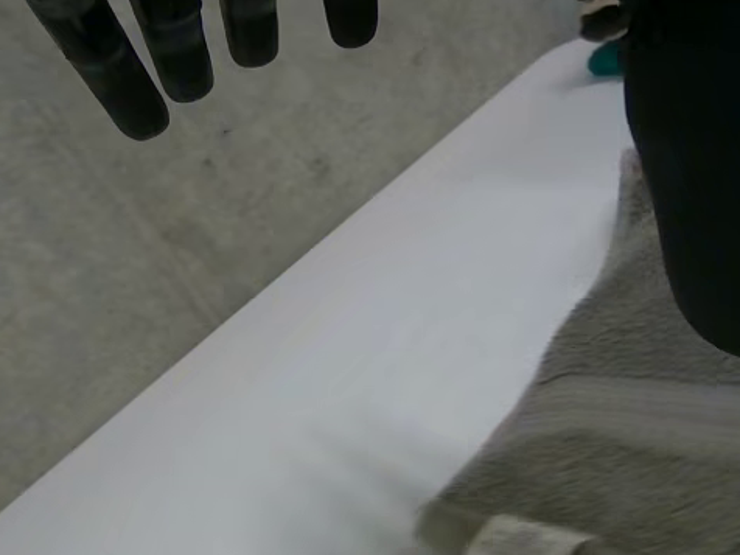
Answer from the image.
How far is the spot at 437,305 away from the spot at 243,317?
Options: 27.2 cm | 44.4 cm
27.2 cm

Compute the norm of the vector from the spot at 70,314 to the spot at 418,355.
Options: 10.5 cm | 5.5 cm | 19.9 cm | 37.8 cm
37.8 cm

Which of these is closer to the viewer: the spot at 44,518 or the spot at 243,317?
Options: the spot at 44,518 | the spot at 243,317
the spot at 44,518

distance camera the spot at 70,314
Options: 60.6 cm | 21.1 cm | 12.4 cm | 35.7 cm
60.6 cm

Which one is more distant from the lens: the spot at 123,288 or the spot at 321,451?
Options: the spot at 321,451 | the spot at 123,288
the spot at 123,288

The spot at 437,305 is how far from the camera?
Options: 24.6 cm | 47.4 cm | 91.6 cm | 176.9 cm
47.4 cm

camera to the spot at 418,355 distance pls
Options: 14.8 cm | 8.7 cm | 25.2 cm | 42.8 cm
42.8 cm

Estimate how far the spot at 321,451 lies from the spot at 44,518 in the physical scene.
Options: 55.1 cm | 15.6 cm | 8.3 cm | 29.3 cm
29.3 cm

